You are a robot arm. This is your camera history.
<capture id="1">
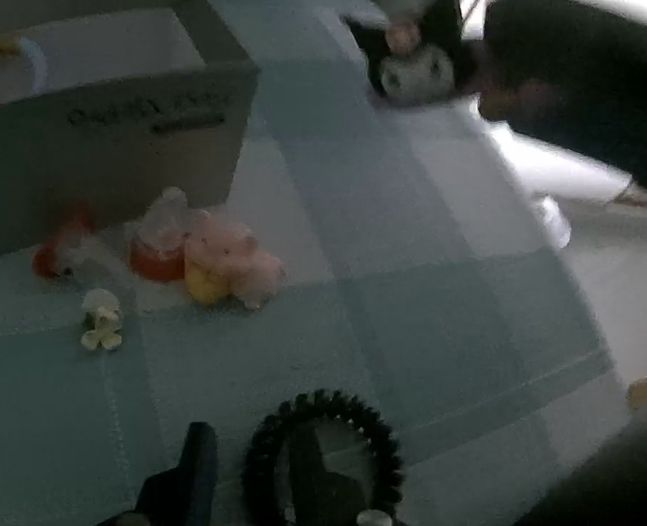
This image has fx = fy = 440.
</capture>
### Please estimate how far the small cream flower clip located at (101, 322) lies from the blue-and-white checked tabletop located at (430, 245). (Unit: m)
approx 0.138 metres

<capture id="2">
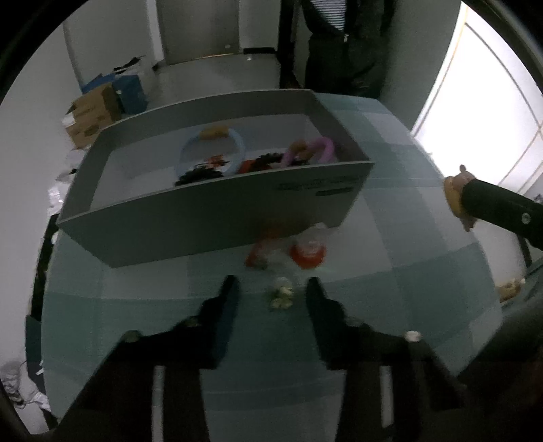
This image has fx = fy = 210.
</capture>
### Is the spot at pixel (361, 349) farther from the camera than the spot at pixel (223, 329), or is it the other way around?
The spot at pixel (223, 329) is farther.

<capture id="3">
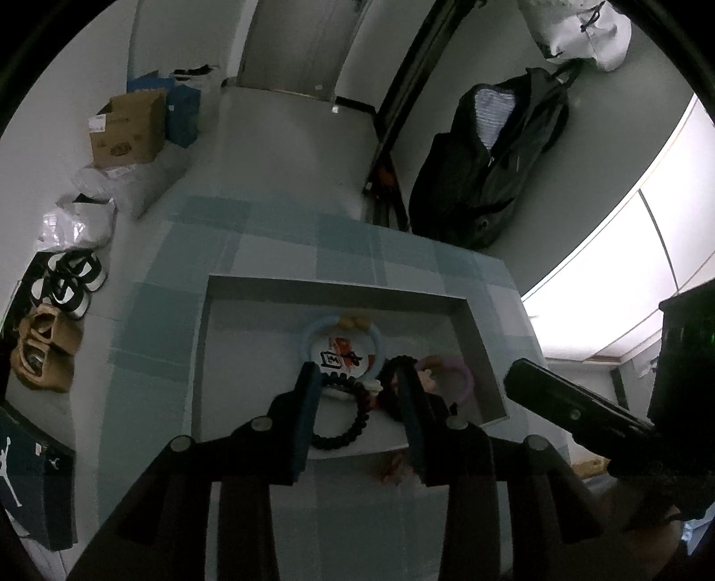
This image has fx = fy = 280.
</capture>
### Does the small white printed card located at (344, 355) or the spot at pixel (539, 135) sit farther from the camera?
That would be the spot at pixel (539, 135).

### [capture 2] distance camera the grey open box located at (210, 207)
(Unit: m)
About 0.095 metres from the camera.

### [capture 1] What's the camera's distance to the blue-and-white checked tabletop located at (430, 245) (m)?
Depth: 0.193 metres.

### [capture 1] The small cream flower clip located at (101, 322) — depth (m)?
About 0.122 metres.

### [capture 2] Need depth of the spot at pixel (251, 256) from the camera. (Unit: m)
It's roughly 0.117 metres from the lens.

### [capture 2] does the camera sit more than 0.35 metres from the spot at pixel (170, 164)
no

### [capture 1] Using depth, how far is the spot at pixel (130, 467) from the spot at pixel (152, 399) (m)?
About 0.022 metres.

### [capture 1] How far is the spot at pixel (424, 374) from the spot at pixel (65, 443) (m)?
0.124 metres or so.

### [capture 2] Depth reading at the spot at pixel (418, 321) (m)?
It's about 0.109 metres away.

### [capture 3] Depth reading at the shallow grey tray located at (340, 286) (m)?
I'd say 0.161 metres.

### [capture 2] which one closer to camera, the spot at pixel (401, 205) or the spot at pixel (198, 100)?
The closer one is the spot at pixel (198, 100).

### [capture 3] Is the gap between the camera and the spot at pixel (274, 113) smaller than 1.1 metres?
no

